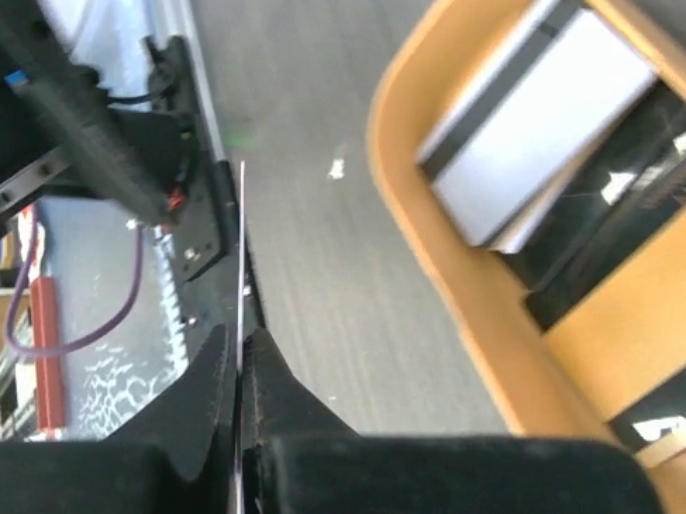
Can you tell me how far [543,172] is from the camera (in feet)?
0.747

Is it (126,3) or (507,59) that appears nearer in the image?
(507,59)

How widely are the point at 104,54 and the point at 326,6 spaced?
1.237 ft

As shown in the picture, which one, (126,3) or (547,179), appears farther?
(126,3)

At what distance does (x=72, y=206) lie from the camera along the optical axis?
2.339 feet

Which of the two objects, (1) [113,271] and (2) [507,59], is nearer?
(2) [507,59]

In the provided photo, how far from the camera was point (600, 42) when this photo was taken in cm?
21.3

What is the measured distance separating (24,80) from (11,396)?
88.1cm

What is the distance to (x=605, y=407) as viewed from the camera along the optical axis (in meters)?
0.220

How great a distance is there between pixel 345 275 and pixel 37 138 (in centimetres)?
17.5

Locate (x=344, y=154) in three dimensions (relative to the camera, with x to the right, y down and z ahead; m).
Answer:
(-0.001, -0.057, 0.341)

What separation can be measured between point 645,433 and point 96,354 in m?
0.568

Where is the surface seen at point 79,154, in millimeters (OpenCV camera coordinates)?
(-93, -37, 205)

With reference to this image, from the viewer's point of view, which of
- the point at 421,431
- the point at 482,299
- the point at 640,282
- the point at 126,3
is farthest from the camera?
the point at 126,3

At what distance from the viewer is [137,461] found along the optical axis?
0.034 meters

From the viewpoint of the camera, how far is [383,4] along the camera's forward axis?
12.60 inches

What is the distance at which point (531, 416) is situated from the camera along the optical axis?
8.34 inches

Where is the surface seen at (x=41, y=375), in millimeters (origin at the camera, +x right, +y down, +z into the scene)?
(-391, 154, 741)

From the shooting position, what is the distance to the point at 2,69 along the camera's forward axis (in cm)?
20.7

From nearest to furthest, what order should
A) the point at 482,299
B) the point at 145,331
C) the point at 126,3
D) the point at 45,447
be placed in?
the point at 45,447 < the point at 482,299 < the point at 145,331 < the point at 126,3

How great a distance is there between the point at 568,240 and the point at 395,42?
143mm

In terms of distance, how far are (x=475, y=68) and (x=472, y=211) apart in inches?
2.32

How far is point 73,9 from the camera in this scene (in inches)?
27.08
